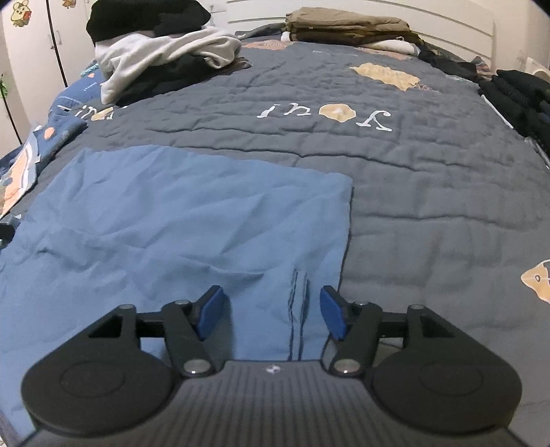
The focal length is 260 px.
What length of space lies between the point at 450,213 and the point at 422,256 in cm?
7.0

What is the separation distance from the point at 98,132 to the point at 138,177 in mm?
291

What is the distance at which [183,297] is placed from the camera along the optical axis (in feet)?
0.480

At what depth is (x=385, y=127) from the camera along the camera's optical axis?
321 mm

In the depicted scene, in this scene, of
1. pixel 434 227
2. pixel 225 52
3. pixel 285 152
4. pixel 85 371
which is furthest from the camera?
pixel 225 52

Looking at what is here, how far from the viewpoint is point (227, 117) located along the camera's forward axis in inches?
14.14

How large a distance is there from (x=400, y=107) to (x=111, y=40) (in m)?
0.775

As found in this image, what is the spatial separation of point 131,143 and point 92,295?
27.1cm

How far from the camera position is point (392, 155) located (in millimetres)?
274

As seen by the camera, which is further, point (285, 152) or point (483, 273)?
point (285, 152)

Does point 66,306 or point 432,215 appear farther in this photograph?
point 432,215

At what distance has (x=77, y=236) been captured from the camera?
187 millimetres

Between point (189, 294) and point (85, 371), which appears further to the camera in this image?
point (189, 294)

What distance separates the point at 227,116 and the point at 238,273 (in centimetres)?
29.3

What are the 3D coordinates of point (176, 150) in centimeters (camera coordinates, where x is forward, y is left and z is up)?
(26.3, 10.8, 9.0)

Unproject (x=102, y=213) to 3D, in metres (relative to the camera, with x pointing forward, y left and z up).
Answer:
(0.217, 0.171, 0.018)

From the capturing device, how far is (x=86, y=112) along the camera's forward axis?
19.40 inches

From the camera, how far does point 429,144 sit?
29.2cm

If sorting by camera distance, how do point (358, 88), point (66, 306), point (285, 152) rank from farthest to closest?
point (358, 88), point (285, 152), point (66, 306)

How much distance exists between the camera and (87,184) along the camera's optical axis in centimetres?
25.2

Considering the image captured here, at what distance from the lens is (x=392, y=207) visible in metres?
0.217

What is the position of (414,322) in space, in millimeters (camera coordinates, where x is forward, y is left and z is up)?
(76, -50, -32)

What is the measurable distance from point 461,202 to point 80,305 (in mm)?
353
